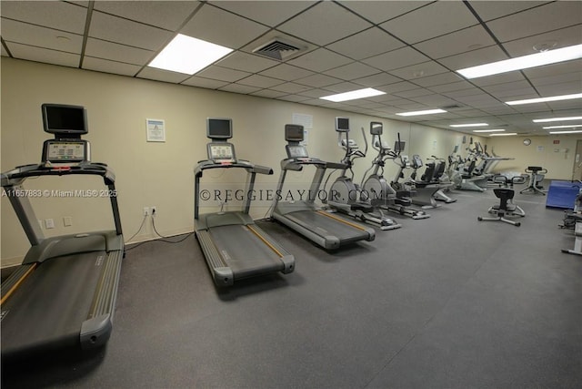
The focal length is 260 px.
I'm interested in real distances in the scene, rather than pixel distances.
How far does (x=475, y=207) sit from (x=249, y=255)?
21.8 ft

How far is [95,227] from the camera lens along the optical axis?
370 cm

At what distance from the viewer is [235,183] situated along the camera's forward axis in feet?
16.4

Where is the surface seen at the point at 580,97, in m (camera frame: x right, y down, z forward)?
(5.43, -1.81, 4.84)

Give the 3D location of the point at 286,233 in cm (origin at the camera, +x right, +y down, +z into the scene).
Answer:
(-7, 69, 459)

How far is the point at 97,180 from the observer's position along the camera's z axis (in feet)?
12.0

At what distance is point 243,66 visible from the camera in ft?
10.8

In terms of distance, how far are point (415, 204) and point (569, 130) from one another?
9.91m

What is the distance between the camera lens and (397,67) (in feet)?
11.0

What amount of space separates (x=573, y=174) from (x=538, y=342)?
1632cm

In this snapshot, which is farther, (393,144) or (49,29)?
(393,144)

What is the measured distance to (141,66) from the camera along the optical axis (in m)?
3.29

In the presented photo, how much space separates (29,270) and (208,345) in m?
2.06

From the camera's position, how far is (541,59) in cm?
300

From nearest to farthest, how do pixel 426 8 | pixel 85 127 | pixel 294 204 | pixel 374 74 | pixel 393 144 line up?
1. pixel 426 8
2. pixel 85 127
3. pixel 374 74
4. pixel 294 204
5. pixel 393 144

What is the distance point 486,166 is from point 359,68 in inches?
408

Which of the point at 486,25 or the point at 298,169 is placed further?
the point at 298,169

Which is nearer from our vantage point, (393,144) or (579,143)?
(393,144)

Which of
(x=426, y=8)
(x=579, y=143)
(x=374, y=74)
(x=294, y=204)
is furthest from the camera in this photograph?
(x=579, y=143)

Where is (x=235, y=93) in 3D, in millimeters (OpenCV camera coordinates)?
(-1016, -1865, 4777)

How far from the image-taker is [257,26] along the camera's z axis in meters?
2.25

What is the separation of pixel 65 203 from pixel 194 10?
3.13 metres

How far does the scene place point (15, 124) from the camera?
3049mm
